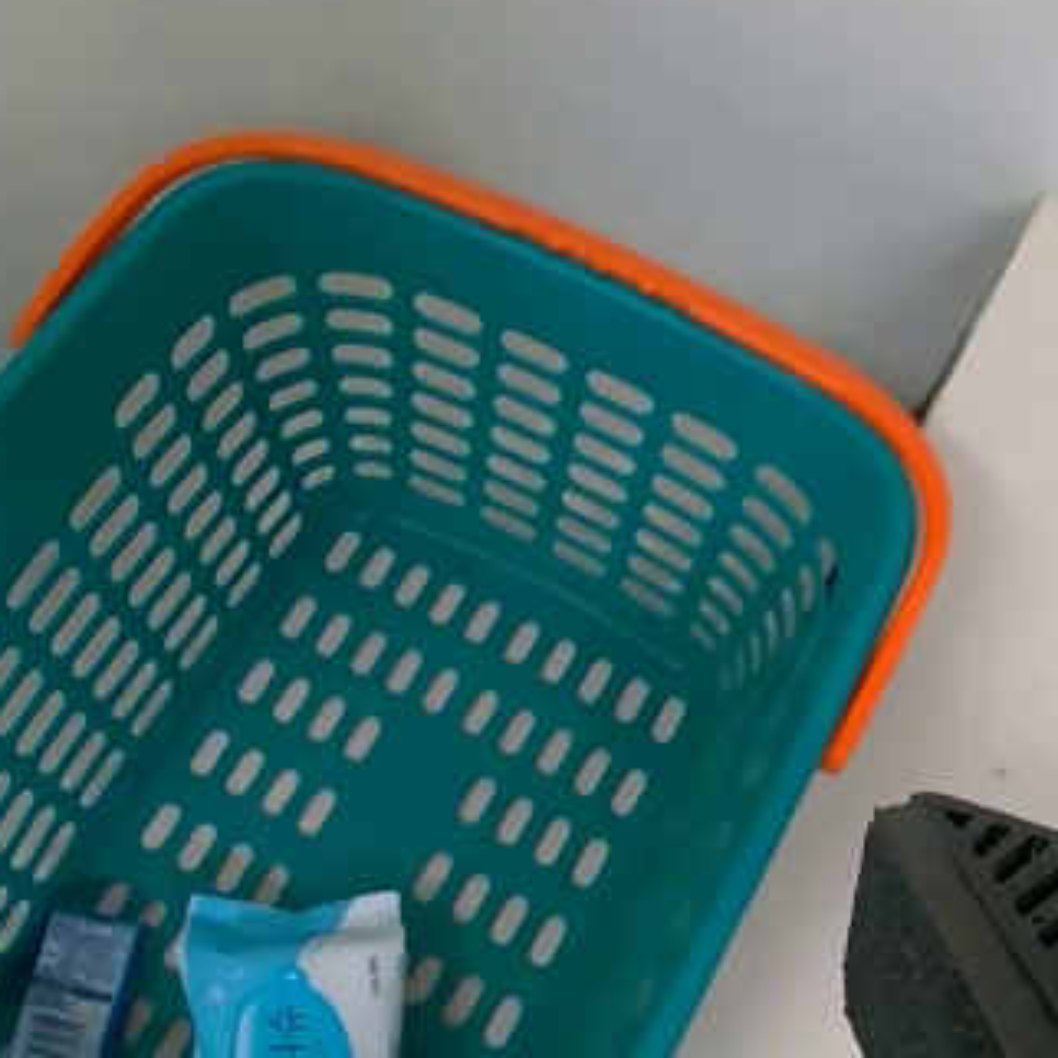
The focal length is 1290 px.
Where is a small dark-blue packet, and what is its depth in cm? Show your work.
Position in the image: (70, 1016)
Edge pixels: (25, 997), (111, 1028)
Size in the image = √((111 - 25)² + (1028 - 997)²) = 91 px
Physical size ≈ 3.6 cm
Distance = focal length · physical size / size in the image = 1290 · 3.6 / 91 = 51.0 cm
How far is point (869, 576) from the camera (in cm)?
36.4
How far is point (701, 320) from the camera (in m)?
0.402
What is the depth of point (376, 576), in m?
0.577
